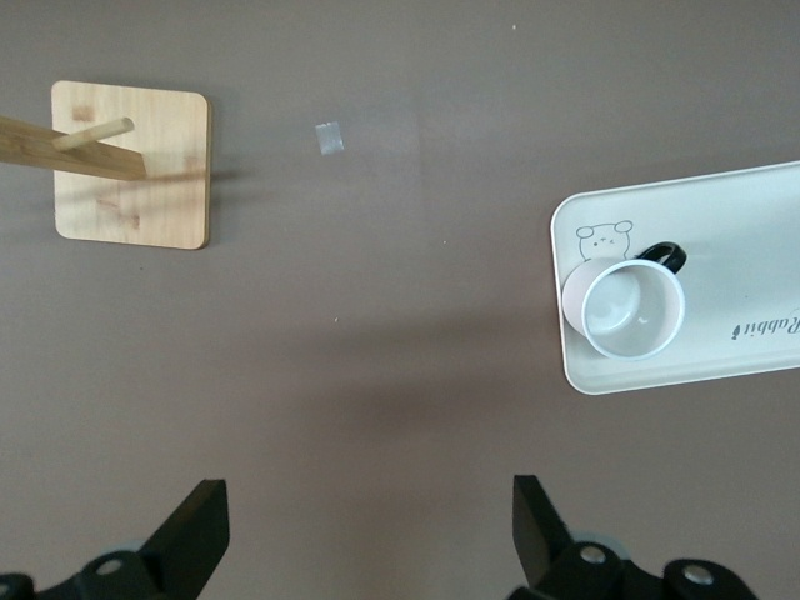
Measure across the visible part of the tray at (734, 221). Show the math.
Physical size: about 22.2 cm
Edges: (670, 181), (697, 381)
Size in the image = sqrt((697 - 670)^2 + (381 - 181)^2) = 202 px
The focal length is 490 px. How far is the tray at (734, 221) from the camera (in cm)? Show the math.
Depth = focal length * physical size / size in the image = 490 * 22.2 / 202 = 53.9 cm
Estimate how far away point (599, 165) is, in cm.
50.4
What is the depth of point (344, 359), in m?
0.541
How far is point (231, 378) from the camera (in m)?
0.547
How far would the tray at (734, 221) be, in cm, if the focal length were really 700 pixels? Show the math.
Depth = focal length * physical size / size in the image = 700 * 22.2 / 202 = 76.9 cm
